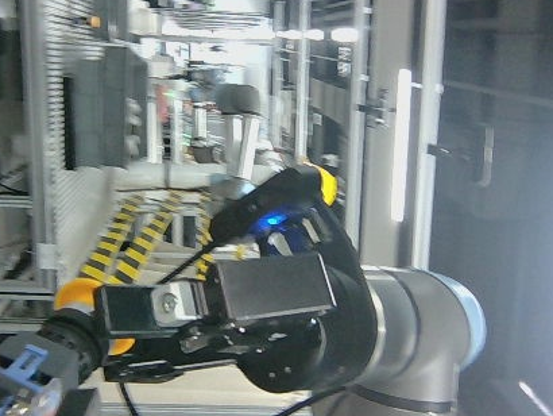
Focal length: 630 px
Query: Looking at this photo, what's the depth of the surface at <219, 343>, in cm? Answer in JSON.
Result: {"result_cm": 36.0}
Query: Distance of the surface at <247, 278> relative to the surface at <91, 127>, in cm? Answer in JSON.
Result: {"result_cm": 173.5}
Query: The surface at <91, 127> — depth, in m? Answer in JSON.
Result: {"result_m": 1.942}
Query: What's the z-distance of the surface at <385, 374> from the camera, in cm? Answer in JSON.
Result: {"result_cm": 43.6}
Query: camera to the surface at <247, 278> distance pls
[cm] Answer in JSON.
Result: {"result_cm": 33.0}
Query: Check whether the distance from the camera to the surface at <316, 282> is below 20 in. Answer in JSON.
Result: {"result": true}
